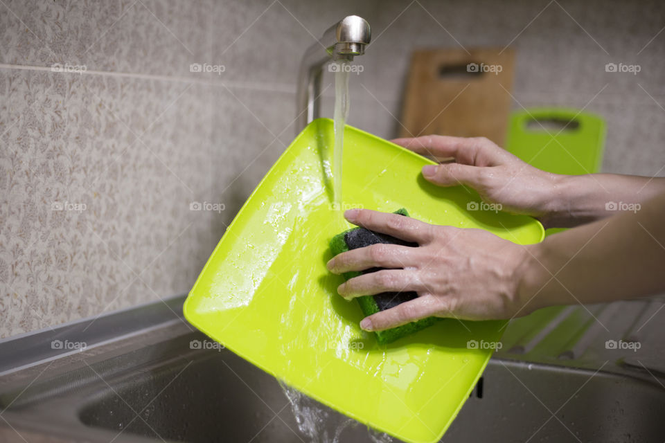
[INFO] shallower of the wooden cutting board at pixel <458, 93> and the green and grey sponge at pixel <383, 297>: green and grey sponge
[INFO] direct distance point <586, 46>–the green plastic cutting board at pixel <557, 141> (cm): 16
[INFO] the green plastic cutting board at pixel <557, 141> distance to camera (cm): 112
